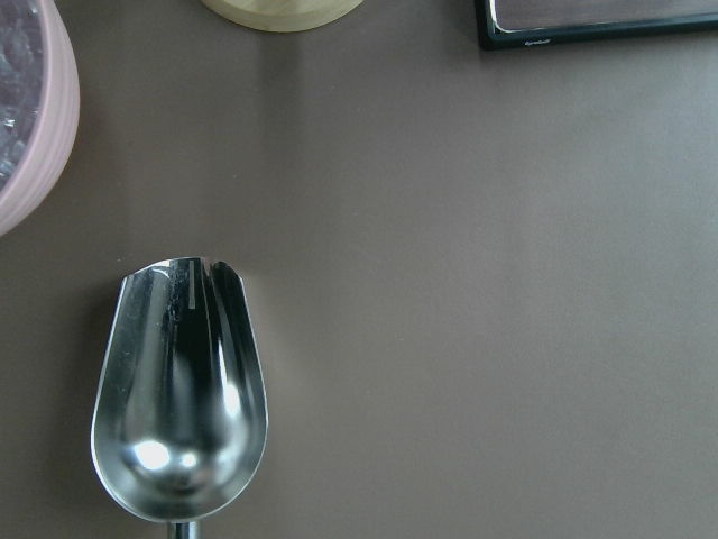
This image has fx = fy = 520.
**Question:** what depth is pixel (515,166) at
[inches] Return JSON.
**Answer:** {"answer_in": 13.3}

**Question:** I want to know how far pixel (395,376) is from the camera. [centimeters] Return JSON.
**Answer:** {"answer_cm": 33.7}

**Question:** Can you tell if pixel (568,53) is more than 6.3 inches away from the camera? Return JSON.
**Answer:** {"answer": true}

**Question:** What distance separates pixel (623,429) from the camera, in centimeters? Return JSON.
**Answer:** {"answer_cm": 34.5}

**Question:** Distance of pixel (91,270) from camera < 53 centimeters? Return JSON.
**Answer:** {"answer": true}

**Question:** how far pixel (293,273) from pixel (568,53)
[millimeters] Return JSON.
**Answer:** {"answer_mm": 229}

